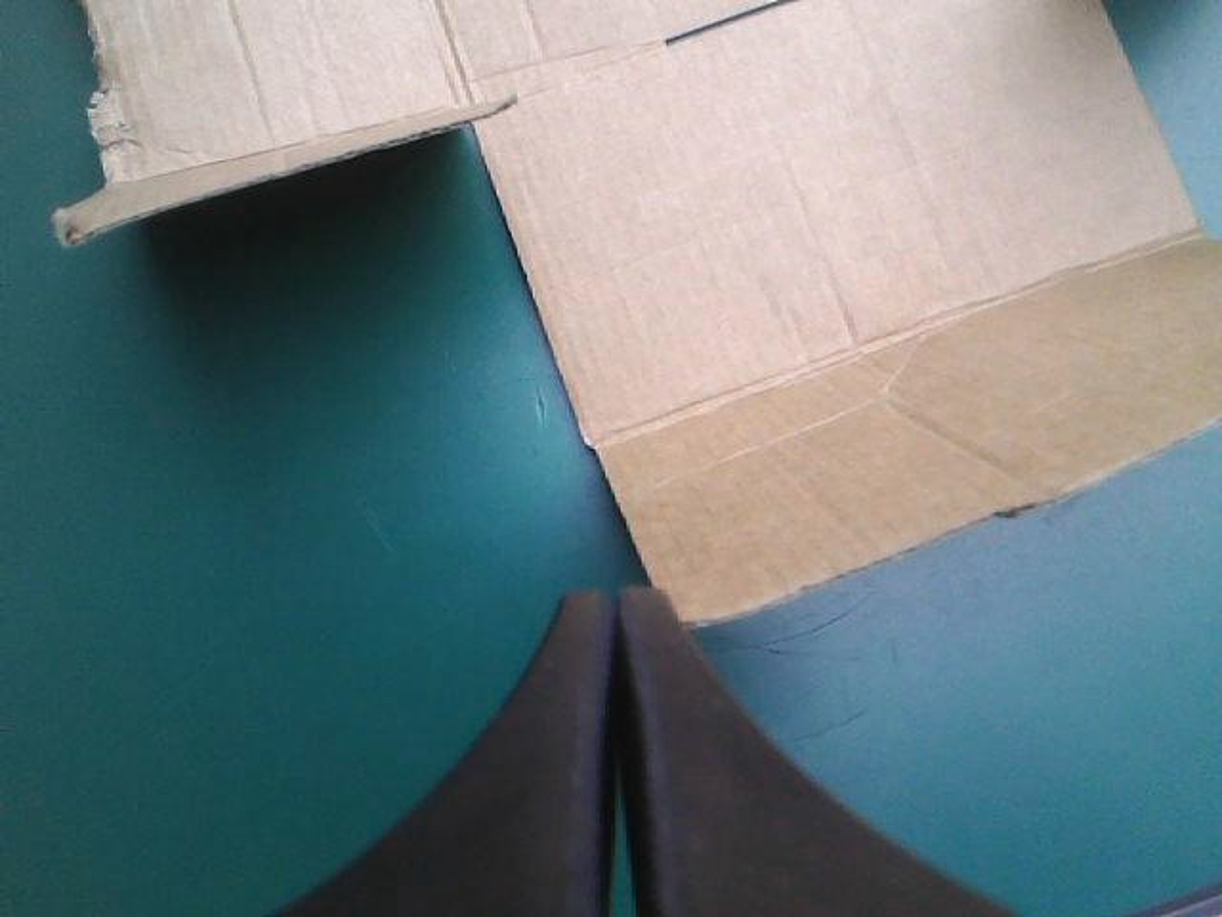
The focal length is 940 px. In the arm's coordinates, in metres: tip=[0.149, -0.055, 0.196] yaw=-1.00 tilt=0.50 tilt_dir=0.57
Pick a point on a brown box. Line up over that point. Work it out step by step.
Brown box: pixel (841, 249)
Spot straight below the gripper: (611, 602)
Offset right in the image ≈ 0.064 m
Offset up in the image ≈ 0.090 m
Image right, in the arm's axes = (cos(yaw), sin(yaw)) = (cos(-1.00), sin(-1.00)) = (0.540, -0.841)
Image up, in the arm's axes = (-sin(yaw), cos(yaw)) = (0.841, 0.540)
Move = offset right · image right + offset up · image up = 0.064 · (0.540, -0.841) + 0.090 · (0.841, 0.540) = (0.110, -0.005) m
Target = tip + move = (0.149, -0.055) + (0.110, -0.005) = (0.259, -0.060) m
Length of the move = √(0.110² + (-0.005)²) = 0.110 m
Lined up already (within 0.02 m)? 0.110 ≥ 0.02, so no
